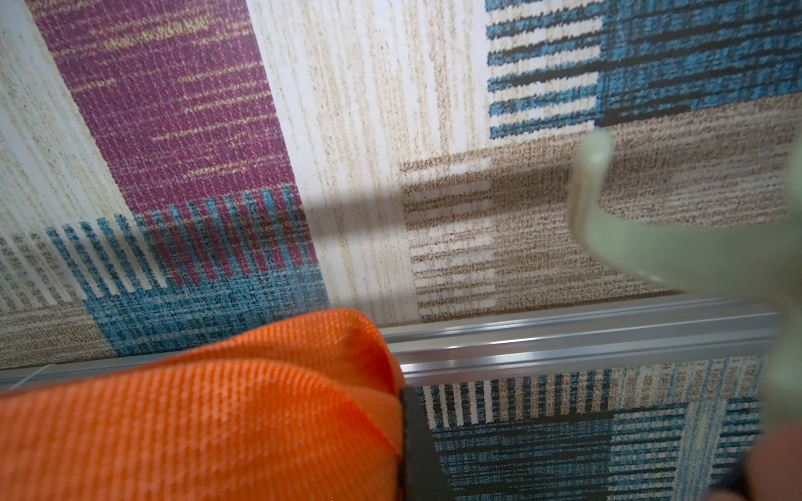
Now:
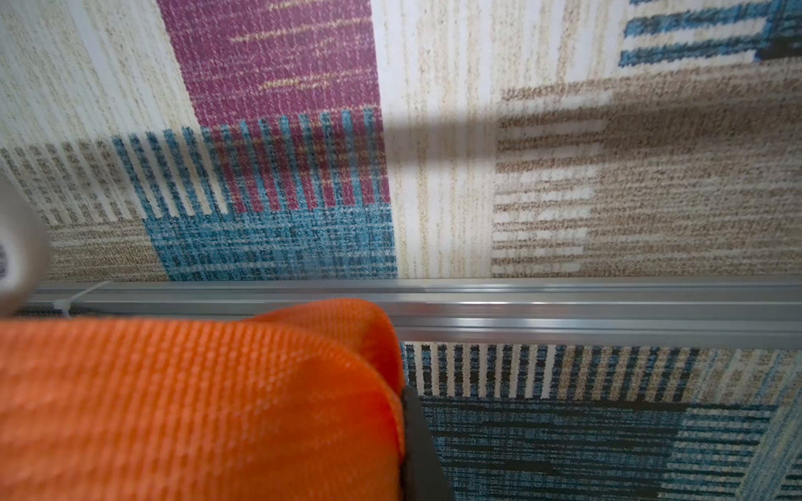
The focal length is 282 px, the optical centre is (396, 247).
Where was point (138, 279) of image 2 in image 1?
[83, 356]
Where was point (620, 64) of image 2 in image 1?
[492, 137]
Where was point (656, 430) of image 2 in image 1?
[592, 438]
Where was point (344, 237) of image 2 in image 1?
[281, 297]
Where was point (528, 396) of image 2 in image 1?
[474, 422]
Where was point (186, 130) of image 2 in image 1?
[118, 217]
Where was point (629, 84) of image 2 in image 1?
[502, 152]
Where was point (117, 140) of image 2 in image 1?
[51, 231]
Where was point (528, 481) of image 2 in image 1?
out of view
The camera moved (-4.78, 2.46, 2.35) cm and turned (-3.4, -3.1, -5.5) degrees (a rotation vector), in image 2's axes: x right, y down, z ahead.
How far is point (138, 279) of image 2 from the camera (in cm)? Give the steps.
Match in image 1: (83, 356)
Lens distortion: small
Without the rotation = (83, 356) rotated by (3.4, 3.1, 5.5) degrees = (113, 304)
Parallax in x = 113 − 138 = -25 px
Pixels from centre = 113 − 396 = -283 px
Depth = (focal length × move right − pixels from centre × move ahead) ÷ parallax = (282 × (-4.78) − (-283) × 2.35) ÷ (-25) = (-1347.96 − (-665.05)) ÷ (-25) = -682.91 ÷ (-25) = 27.3 cm
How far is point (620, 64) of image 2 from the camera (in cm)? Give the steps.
Match in image 1: (492, 137)
Lens distortion: small, but non-square pixels can throw off triangulation
Depth by eye ≈ 16.6 cm
